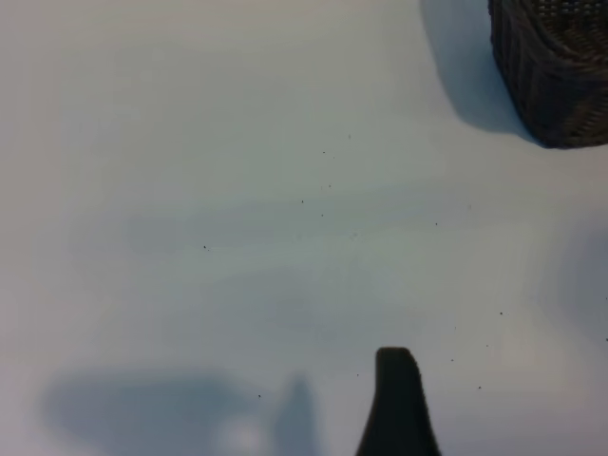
Please report the distance between the lens and the surface at [503, 324].
a. 0.510 m b. 0.309 m
Answer:
b.
Please report the distance between the lens and the surface at [80, 344].
a. 0.049 m b. 0.163 m c. 0.299 m d. 0.089 m
Answer:
c.
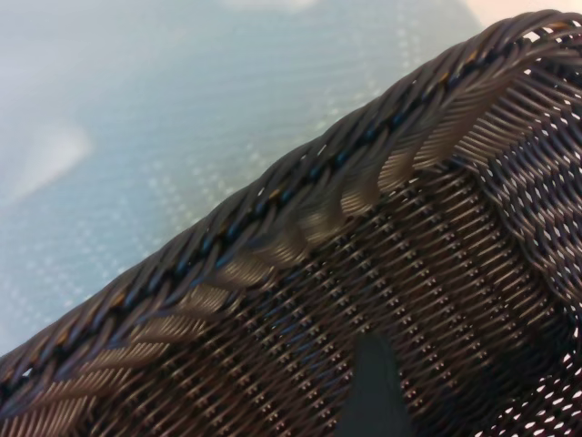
Please report the distance between the lens and the surface at [26, 31].
a. 0.336 m b. 0.218 m c. 0.141 m d. 0.517 m
Answer:
b.
Please report the distance between the lens and the surface at [316, 332].
a. 0.156 m b. 0.239 m
Answer:
b.
